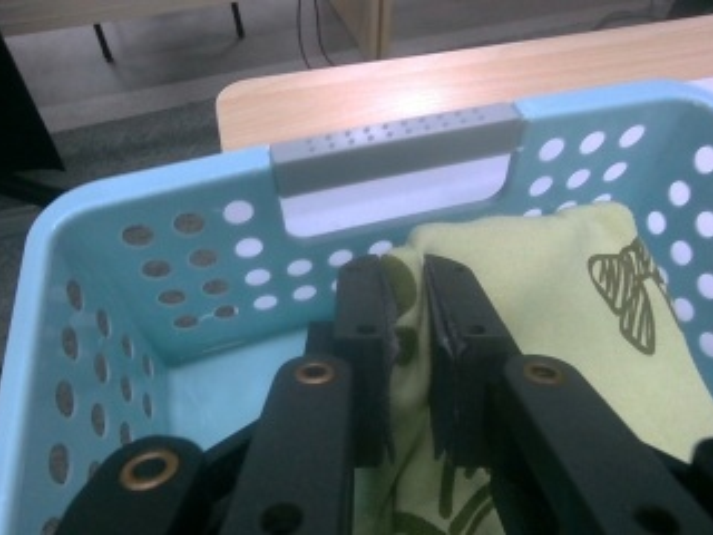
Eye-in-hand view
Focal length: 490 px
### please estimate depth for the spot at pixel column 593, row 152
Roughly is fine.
169 millimeters

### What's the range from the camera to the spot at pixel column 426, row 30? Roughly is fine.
1567 millimeters

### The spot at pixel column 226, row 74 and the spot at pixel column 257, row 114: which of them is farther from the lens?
the spot at pixel column 226, row 74

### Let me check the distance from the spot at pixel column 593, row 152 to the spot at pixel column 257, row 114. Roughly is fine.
216 millimeters

